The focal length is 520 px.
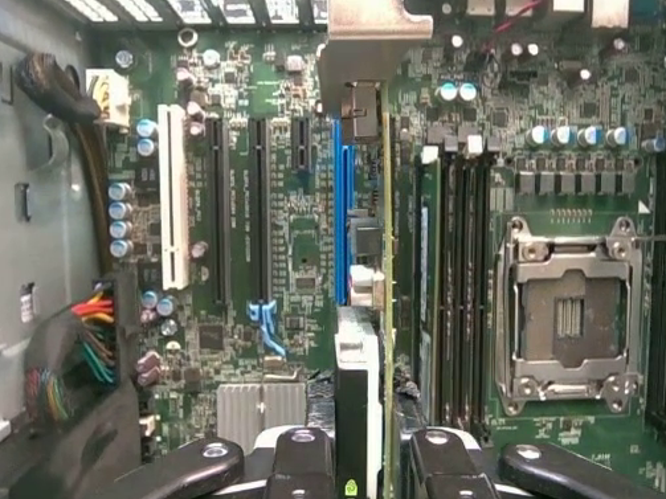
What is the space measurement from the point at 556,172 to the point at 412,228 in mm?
77

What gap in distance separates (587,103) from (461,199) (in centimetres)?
7.9

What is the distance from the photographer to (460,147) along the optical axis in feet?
0.821

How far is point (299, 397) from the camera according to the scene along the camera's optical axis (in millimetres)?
263

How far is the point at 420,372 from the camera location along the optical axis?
0.265 meters

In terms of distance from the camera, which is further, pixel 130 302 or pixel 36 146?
pixel 130 302

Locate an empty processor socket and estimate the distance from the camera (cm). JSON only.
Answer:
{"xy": [568, 317], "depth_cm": 26.6}

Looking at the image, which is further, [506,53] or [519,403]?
[519,403]

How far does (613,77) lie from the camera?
256 mm

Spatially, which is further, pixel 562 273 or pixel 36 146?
pixel 562 273

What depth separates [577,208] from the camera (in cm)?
26.2

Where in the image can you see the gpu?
[367,311]

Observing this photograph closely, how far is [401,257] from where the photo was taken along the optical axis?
26.1cm

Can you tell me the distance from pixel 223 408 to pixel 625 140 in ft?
0.783

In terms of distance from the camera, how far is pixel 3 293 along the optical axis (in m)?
0.184

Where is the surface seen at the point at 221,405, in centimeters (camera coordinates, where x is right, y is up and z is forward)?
(-5.5, -7.7, 26.0)

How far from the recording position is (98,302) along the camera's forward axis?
22.9cm

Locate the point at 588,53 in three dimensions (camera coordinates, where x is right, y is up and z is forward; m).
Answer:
(0.127, 0.098, 0.254)

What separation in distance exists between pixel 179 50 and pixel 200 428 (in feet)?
0.618
